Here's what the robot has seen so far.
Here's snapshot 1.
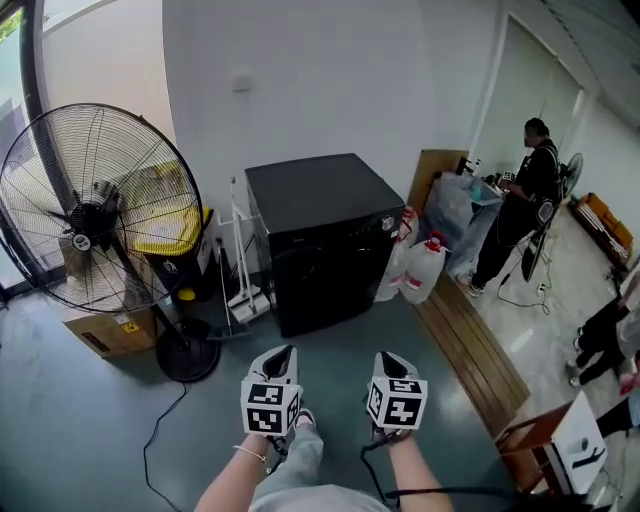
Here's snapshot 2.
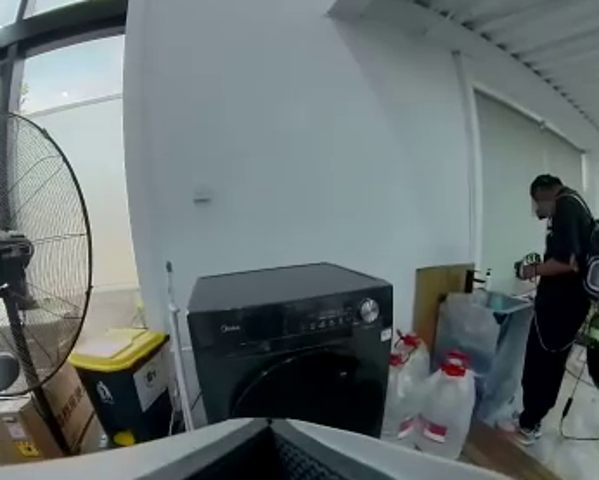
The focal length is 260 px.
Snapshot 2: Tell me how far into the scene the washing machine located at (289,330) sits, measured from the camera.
roughly 63.3 cm
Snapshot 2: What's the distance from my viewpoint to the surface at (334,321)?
roughly 67.2 cm
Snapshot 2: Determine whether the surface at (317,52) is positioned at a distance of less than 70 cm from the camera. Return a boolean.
false
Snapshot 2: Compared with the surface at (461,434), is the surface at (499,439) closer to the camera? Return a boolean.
false
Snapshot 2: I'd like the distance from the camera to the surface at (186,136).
roughly 121.0 cm
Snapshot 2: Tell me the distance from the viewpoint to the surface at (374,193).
roughly 157.6 cm
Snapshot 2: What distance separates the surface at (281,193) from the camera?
roughly 138.3 cm
